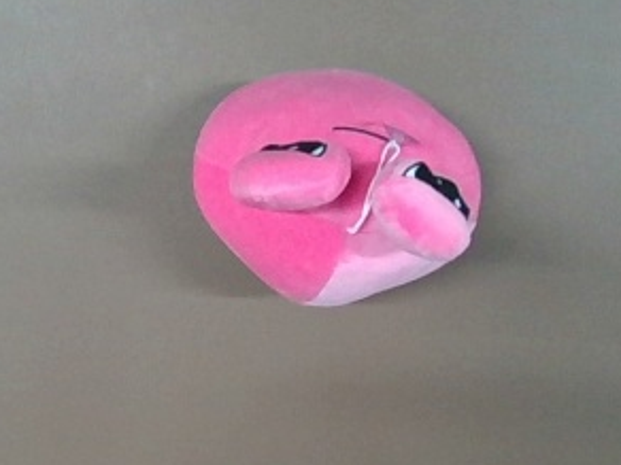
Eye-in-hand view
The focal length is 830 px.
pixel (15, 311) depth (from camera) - 24.5 inches
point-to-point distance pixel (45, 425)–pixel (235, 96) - 11.9 inches
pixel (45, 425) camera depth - 25.0 inches
